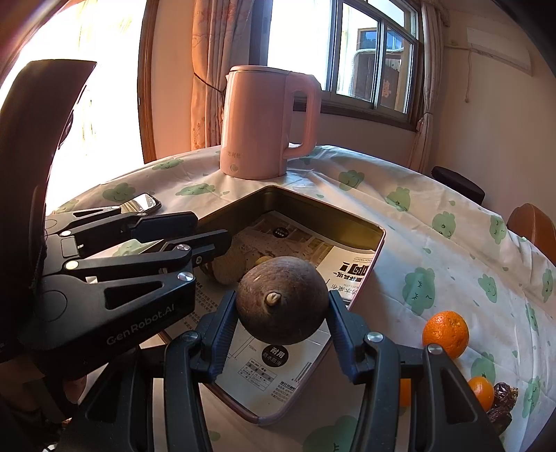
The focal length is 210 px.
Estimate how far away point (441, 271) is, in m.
0.210
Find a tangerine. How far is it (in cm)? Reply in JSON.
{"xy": [447, 328], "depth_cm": 11.8}
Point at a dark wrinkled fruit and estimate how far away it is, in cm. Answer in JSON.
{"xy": [282, 295], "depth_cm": 9.0}
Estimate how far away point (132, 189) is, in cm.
30.7
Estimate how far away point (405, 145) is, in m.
1.717
